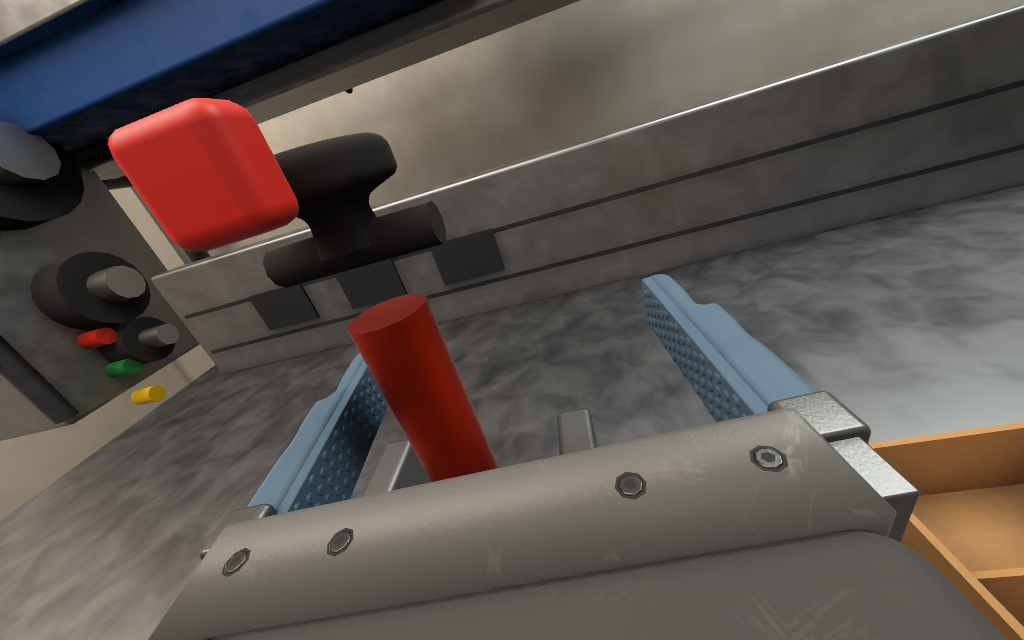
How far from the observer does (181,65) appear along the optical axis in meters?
0.70

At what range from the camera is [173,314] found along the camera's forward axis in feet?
3.64

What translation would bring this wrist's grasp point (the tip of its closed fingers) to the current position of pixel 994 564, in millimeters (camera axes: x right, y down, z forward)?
(273, 132, 53)

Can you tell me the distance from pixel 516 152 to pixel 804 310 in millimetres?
1544

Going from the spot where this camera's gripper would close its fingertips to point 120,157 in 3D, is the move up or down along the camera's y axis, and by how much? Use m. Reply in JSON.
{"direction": "up", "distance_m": 0.032}

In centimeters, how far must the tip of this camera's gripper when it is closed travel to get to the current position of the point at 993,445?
31.0

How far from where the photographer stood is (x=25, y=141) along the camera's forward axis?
77.3cm

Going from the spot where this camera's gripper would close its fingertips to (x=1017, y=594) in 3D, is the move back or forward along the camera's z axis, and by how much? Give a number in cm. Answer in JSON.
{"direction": "forward", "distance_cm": 1.9}

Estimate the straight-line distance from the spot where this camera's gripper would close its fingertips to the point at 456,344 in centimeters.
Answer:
50.8

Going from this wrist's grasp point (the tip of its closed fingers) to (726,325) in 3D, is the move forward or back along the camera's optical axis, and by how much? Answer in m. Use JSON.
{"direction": "back", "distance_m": 0.051}

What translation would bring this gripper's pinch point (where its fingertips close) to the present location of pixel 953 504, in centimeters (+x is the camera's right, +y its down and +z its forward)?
(28.6, 11.3, 8.3)

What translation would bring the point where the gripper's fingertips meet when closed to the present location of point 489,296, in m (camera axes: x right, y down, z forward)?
(-0.043, -0.052, 0.560)

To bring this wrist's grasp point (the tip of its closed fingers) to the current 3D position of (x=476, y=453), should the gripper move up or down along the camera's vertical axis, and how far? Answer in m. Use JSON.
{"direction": "down", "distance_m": 0.043}

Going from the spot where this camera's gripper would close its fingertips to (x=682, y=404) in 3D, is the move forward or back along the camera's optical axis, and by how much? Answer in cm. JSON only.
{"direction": "forward", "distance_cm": 22.6}

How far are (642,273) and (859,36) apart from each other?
1.75m

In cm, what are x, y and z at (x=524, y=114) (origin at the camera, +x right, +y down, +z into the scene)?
(5.7, -93.3, 167.0)

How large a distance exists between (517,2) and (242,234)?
0.96 m

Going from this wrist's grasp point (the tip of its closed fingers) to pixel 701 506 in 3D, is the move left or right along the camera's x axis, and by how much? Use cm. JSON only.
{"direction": "right", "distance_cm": 2.8}

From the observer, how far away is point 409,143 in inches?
69.18

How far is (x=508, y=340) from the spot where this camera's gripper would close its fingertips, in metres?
0.46
